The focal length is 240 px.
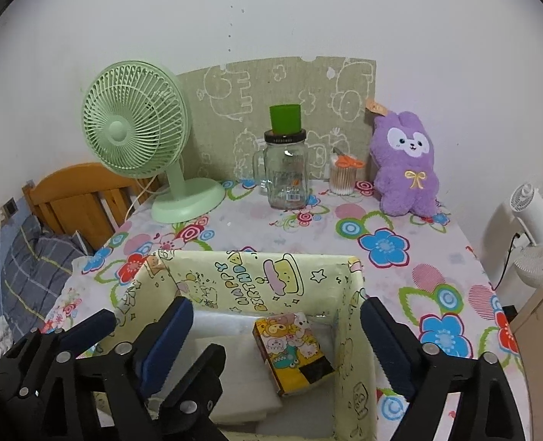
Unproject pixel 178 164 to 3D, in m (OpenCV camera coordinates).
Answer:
(-0.191, -0.116, 0.448)

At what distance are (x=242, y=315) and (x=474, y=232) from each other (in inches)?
28.47

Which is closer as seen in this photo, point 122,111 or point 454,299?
point 454,299

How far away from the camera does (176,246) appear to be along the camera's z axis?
0.377 m

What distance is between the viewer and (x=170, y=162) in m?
0.366

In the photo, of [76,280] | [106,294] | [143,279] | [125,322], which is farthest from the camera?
[76,280]

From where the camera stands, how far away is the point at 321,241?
35.5 centimetres

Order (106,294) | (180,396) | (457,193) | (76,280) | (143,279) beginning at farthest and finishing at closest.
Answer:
(457,193) > (76,280) > (106,294) > (143,279) > (180,396)

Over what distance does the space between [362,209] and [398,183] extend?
8.4cm

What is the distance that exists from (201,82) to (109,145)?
0.840 ft

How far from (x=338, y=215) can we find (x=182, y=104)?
31.6cm

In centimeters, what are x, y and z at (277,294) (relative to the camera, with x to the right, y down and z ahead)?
(0.6, 6.9, 21.1)

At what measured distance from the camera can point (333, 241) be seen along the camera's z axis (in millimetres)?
351

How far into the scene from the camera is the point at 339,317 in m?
0.185

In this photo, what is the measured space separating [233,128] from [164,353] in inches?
20.03

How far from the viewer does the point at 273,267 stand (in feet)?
0.645

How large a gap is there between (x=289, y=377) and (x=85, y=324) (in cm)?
15.6

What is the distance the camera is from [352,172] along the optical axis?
441 millimetres

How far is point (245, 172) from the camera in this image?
1.854ft

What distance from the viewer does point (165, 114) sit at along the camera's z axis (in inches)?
11.70

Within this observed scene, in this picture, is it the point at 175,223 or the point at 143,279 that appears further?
the point at 175,223

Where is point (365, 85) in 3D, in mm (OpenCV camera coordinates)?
(192, -284, 404)

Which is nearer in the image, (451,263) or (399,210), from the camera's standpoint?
(451,263)
